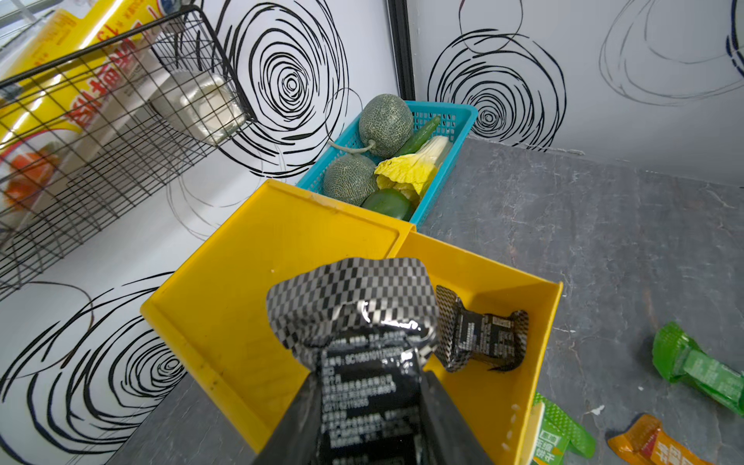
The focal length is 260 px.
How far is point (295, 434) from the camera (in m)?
0.06
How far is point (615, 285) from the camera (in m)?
0.37
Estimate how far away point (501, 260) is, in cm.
43.1
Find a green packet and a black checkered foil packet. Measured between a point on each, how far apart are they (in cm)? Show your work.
Green packet: at (562, 436), depth ≈ 27.7 cm
Black checkered foil packet: at (355, 293), depth ≈ 9.2 cm
Gap across the image ≈ 28.0 cm
Depth gap = 27.7 − 9.2 = 18.5 cm
Straight-line distance = √(gap across the image² + depth gap²) = √(28.0² + 18.5²) = 33.6 cm
